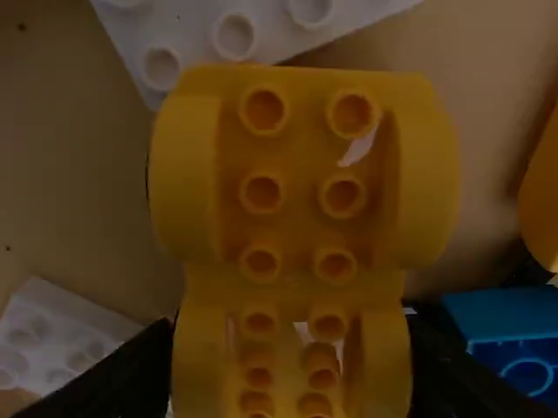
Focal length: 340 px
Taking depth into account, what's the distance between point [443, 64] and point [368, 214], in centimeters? approx 4.5cm
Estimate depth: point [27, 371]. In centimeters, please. Roughly 10.1cm.
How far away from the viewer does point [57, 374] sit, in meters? Estimated at 0.101m.
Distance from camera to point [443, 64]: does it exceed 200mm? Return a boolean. False
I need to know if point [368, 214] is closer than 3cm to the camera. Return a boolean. False
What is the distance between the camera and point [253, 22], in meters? Roughly 0.073m.
